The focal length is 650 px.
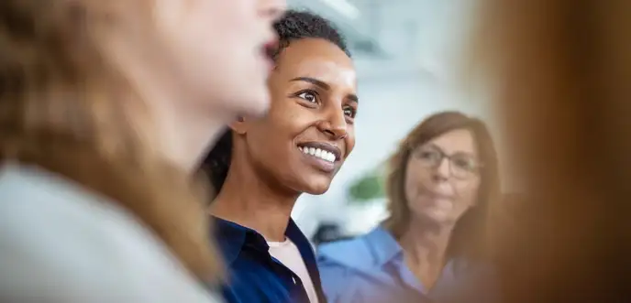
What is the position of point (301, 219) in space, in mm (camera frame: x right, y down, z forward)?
(-22, 106, 1005)

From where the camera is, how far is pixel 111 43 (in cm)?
84

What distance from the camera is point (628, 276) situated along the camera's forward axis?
3.80 ft

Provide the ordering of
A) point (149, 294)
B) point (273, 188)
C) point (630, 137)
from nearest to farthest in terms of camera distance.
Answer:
point (149, 294) < point (273, 188) < point (630, 137)

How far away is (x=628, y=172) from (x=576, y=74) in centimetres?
20

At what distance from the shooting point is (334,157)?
1028mm

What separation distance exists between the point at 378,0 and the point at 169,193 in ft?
1.64

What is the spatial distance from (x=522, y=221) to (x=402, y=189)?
0.78ft

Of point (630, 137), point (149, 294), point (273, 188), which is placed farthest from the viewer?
point (630, 137)

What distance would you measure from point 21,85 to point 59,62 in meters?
0.06

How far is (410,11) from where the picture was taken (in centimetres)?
111

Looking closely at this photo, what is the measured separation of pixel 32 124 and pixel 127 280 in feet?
0.77

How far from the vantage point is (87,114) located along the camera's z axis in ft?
2.64

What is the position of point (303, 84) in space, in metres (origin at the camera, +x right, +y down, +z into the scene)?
(-0.02, -0.10, 1.00)

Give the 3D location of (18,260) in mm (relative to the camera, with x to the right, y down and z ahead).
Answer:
(-336, 123, 730)

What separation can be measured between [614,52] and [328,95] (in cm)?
58

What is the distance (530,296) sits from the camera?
1.13m

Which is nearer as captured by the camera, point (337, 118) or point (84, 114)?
point (84, 114)

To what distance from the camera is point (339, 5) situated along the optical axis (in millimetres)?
1051

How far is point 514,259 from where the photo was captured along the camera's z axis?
114cm

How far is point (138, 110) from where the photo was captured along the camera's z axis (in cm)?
84

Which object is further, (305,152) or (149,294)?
(305,152)
